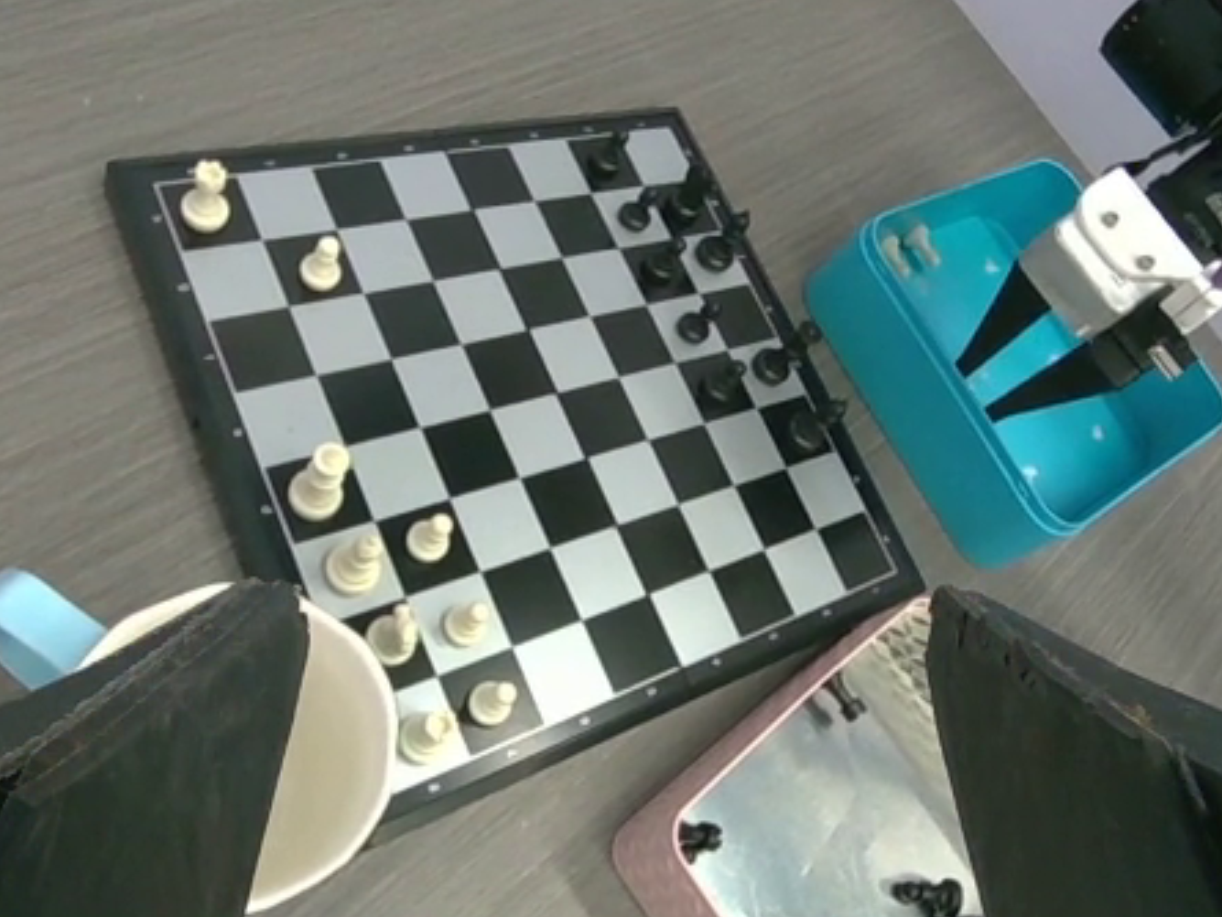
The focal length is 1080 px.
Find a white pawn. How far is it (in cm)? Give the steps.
Position in the image: (204, 201)
Edge pixels: (205, 160), (205, 231)
Apparent size = 231 - 160 = 71 px
Physical size ~ 2.9 cm
Distance from the camera = focal length * physical size / apparent size = 1080 * 2.9 / 71 = 44.1 cm
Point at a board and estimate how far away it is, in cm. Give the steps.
Position in the image: (654, 550)
Edge pixels: (391, 137), (645, 718)
Apparent size = sqrt((645 - 391)**2 + (718 - 137)**2) = 634 px
Physical size ~ 27.7 cm
Distance from the camera = focal length * physical size / apparent size = 1080 * 27.7 / 634 = 47.2 cm
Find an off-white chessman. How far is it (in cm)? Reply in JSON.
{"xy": [355, 564], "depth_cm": 38.6}
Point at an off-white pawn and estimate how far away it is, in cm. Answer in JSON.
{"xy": [319, 270], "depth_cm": 43.1}
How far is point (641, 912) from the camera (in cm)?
40.7
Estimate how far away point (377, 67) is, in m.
0.514
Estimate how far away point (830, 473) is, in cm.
51.1
